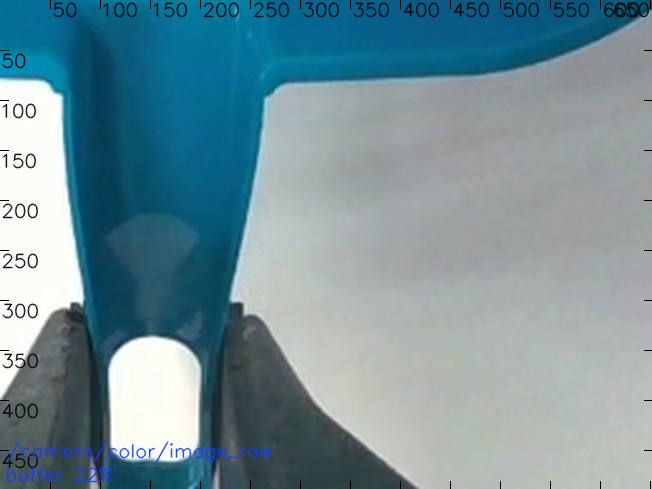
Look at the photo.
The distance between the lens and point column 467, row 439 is 22.8 cm.
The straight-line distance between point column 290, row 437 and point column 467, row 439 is 13.3 cm.
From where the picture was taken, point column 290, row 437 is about 10.1 cm away.
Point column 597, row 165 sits 20.2 cm from the camera.
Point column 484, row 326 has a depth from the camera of 21.5 cm.
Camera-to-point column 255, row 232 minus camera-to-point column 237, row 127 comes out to 7.1 cm.
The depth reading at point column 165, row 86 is 11.9 cm.
